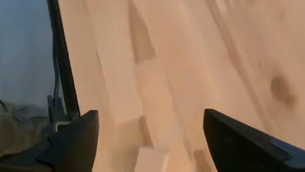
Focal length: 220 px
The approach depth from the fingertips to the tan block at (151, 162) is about 119mm.
